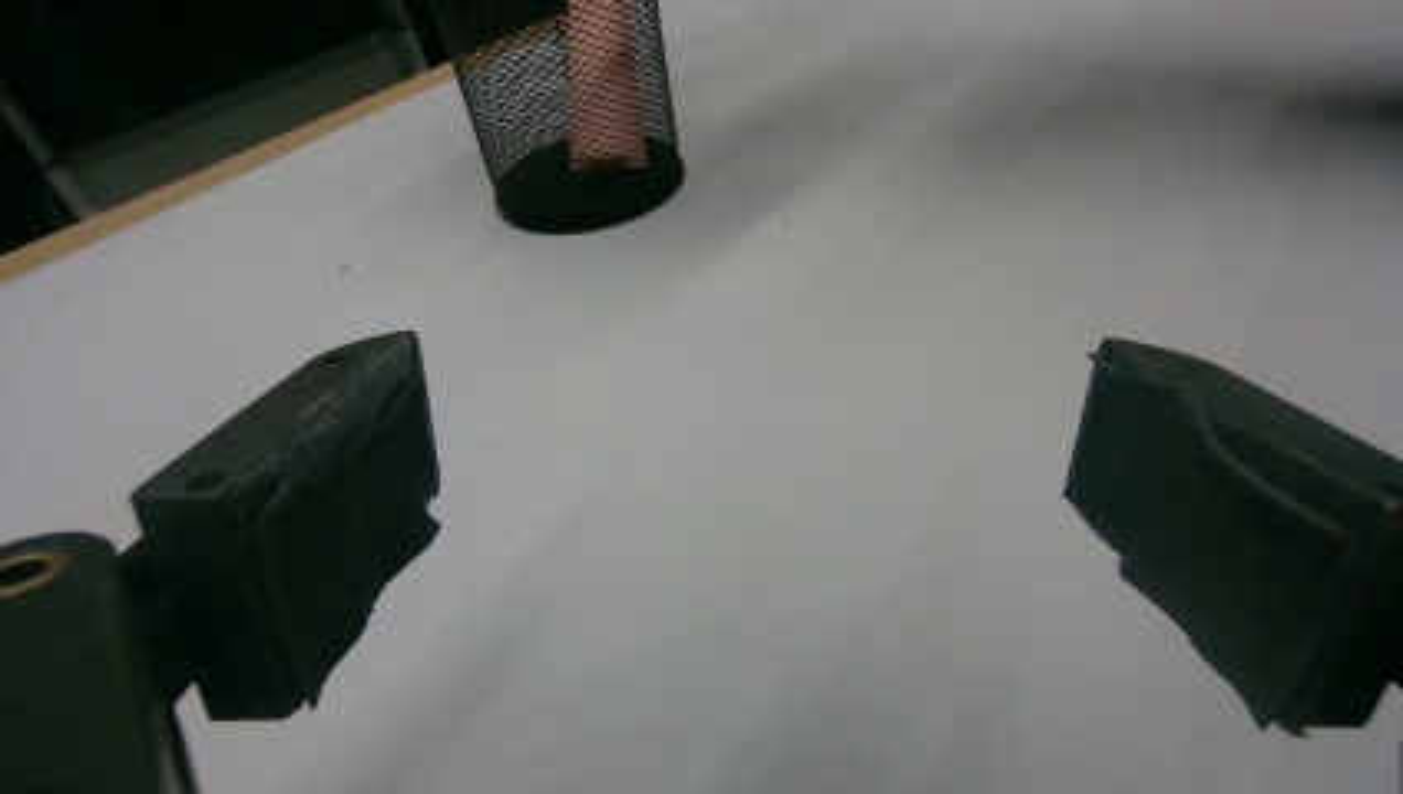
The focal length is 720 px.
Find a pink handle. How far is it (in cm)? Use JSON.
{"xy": [600, 84], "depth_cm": 27.4}
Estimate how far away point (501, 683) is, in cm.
14.8
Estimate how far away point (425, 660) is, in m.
0.154
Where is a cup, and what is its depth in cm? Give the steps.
Location: (547, 114)
Edge pixels: (474, 122), (670, 92)
Apparent span = sqrt((670 - 474)**2 + (122 - 92)**2) = 198 px
Real span ~ 7.7 cm
Distance = focal length * real span / apparent span = 720 * 7.7 / 198 = 28.0 cm
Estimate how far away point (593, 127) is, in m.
0.281
